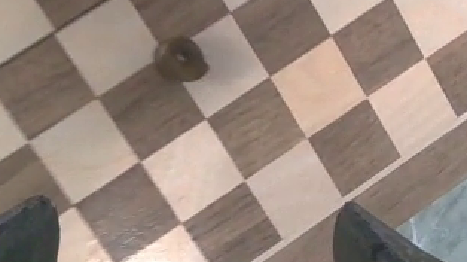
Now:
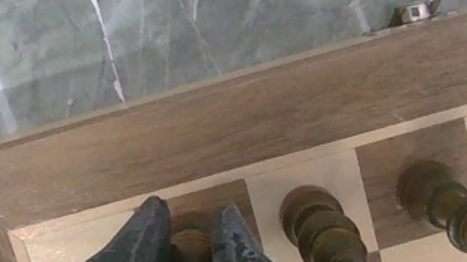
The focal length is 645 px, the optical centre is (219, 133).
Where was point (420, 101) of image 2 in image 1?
out of view
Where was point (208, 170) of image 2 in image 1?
out of view
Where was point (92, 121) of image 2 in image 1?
out of view
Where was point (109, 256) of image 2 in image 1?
on the gripper
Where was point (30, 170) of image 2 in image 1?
out of view
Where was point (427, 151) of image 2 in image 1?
out of view
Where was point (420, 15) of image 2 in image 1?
out of view
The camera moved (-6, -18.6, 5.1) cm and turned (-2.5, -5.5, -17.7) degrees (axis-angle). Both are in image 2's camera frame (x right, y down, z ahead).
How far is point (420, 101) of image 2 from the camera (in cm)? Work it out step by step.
In image 1: out of view, so can't triangulate
Depth ≈ 17.1 cm
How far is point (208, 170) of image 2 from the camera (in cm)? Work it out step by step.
In image 1: out of view, so can't triangulate
Depth ≈ 17.1 cm
